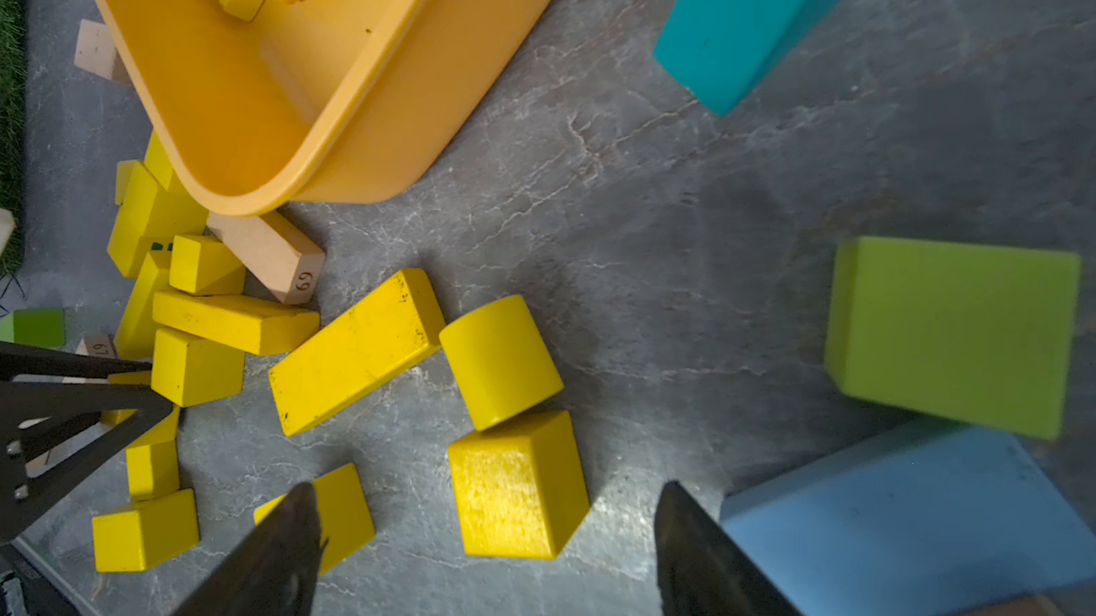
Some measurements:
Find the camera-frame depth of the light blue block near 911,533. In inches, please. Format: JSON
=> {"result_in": 3.8}
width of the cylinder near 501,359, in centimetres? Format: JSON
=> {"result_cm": 2.9}
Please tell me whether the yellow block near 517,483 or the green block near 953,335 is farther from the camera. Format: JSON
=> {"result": "yellow block"}
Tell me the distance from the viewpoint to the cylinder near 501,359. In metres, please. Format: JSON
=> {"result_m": 0.136}
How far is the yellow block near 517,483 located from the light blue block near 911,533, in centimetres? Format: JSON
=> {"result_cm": 8.6}
